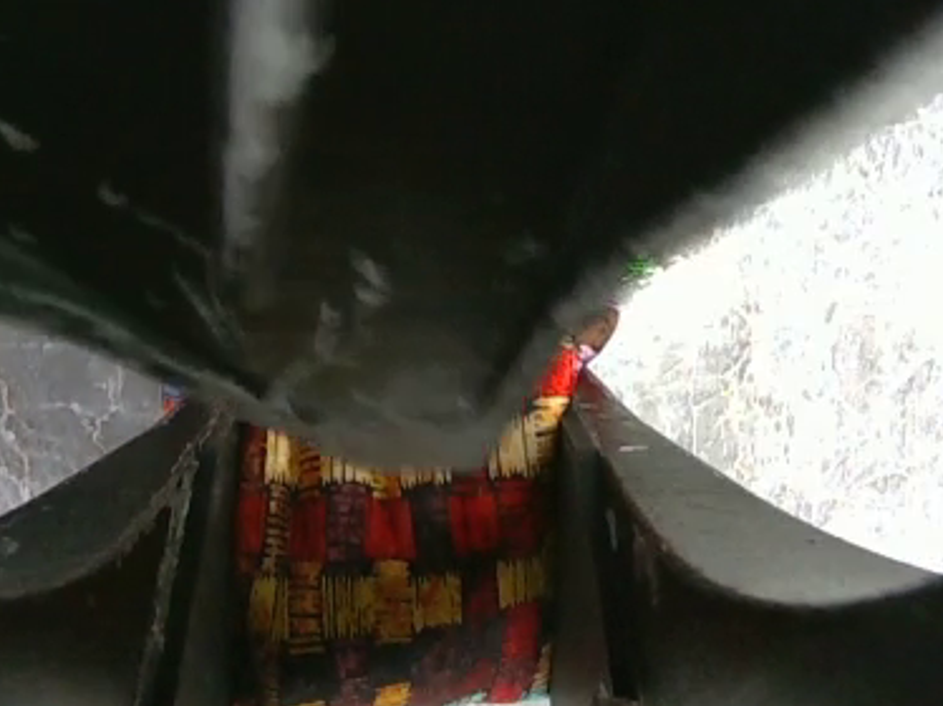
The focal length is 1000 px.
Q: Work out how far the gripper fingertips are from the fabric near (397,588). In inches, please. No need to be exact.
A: ~2 in.
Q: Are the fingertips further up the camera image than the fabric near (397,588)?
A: Yes.
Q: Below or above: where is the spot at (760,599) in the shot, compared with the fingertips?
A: Below.
